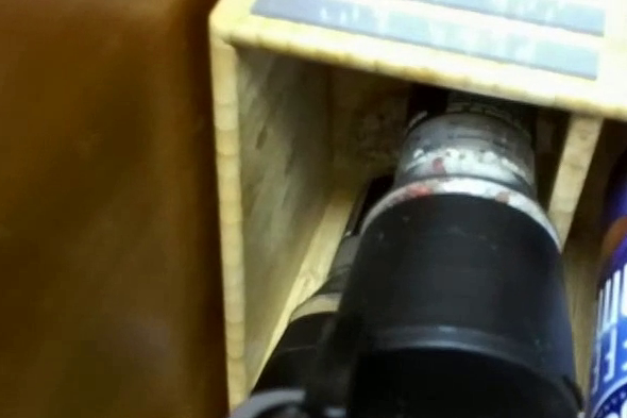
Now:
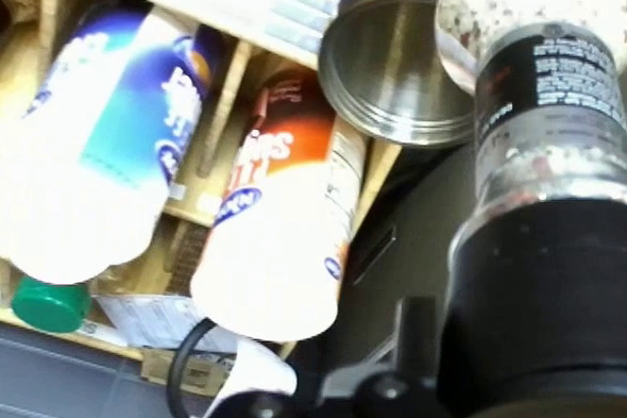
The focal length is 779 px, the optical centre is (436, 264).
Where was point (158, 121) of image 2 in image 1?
out of view
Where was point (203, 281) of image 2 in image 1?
out of view
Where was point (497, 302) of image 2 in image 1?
moved
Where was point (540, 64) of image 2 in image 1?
out of view
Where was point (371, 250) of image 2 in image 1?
out of view
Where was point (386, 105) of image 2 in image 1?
out of view
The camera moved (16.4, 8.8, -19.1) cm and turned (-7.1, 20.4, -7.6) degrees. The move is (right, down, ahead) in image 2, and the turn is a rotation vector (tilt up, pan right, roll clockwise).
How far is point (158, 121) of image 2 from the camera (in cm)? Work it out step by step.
In image 1: out of view, so can't triangulate
Depth ~ 38.9 cm
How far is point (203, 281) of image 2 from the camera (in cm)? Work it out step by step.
In image 1: out of view, so can't triangulate
Depth ~ 39.8 cm
